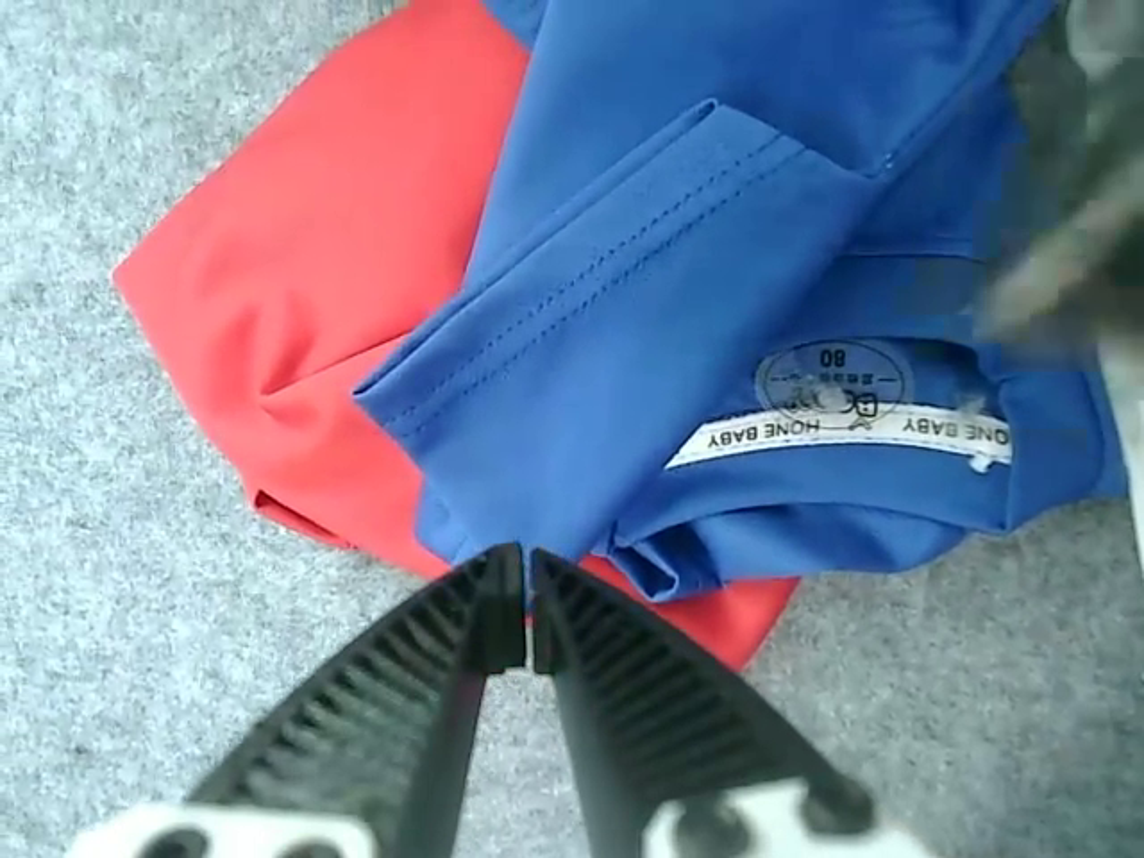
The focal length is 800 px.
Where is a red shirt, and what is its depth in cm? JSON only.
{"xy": [338, 270], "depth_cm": 20.7}
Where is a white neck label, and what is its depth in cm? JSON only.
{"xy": [833, 429], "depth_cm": 19.6}
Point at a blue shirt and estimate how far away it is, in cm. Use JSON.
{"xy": [715, 270], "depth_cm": 17.7}
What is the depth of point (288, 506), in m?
0.220
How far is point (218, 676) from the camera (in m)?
0.268
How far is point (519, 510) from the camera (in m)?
0.189
